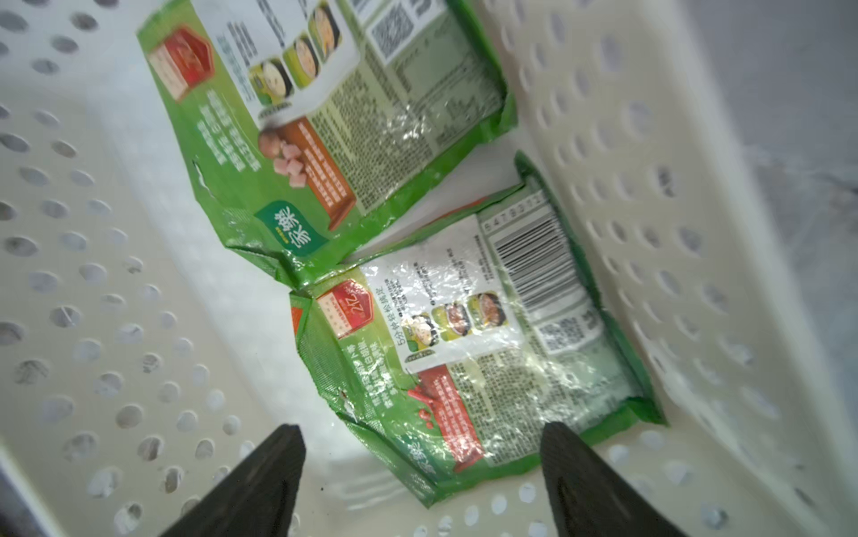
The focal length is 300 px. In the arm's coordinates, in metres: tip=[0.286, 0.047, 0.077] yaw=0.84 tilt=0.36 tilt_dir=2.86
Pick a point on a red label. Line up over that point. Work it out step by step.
Red label: at (436, 392)
Spot straight below the gripper: (441, 364)
Error right in the image ≈ -0.001 m
Error up in the image ≈ -0.013 m
Image right, in the arm's axes = (cos(yaw), sin(yaw)) = (cos(0.84), sin(0.84)) = (0.667, 0.745)
Image up, in the arm's axes = (-sin(yaw), cos(yaw)) = (-0.745, 0.667)
Move = error right · image right + error up · image up = -0.001 · (0.667, 0.745) + (-0.013) · (-0.745, 0.667) = (0.009, -0.009) m
New position = tip + move = (0.286, 0.047) + (0.009, -0.009) = (0.295, 0.038) m
Distance to move = √(0.009² + (-0.009)²) = 0.013 m
Lined up before moving (within 0.02 m)? 0.013 < 0.02, so yes
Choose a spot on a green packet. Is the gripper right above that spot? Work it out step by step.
Green packet: at (329, 103)
Spot straight below the gripper: (441, 364)
Error right in the image ≈ -0.050 m
Error up in the image ≈ 0.110 m
Image right, in the arm's axes = (cos(yaw), sin(yaw)) = (cos(0.84), sin(0.84)) = (0.667, 0.745)
Image up, in the arm's axes = (-sin(yaw), cos(yaw)) = (-0.745, 0.667)
Move = error right · image right + error up · image up = -0.050 · (0.667, 0.745) + 0.110 · (-0.745, 0.667) = (-0.115, 0.036) m
New position = tip + move = (0.286, 0.047) + (-0.115, 0.036) = (0.171, 0.083) m
Distance to move = √((-0.115)² + 0.036²) = 0.121 m
Lined up (within 0.02 m)? 0.121 ≥ 0.02, so no
